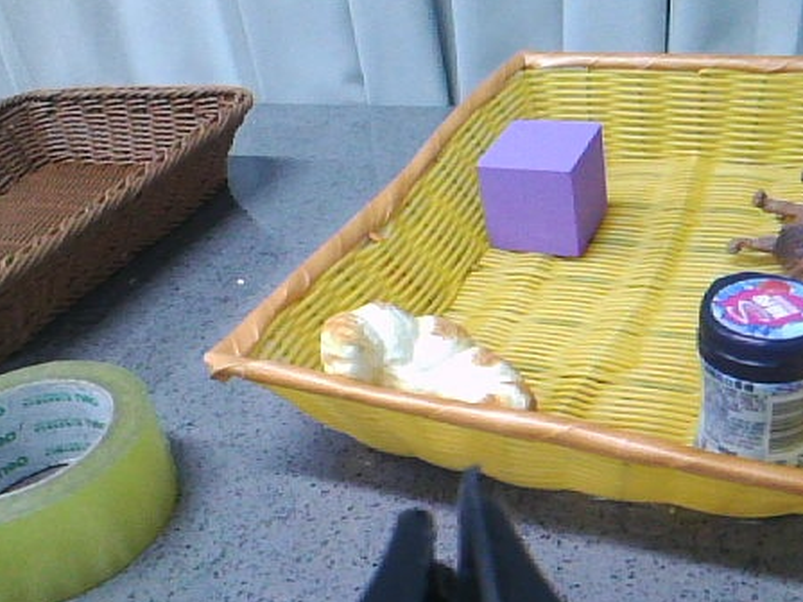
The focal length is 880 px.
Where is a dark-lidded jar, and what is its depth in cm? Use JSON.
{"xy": [762, 325], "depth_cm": 32.1}
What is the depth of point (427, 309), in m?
0.50
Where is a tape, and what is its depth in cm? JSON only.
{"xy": [38, 522], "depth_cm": 34.0}
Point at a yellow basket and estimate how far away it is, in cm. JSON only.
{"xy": [595, 326], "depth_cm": 47.4}
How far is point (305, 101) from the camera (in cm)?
87.7
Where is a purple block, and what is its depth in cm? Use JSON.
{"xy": [543, 169], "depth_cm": 50.3}
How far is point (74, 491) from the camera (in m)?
0.34
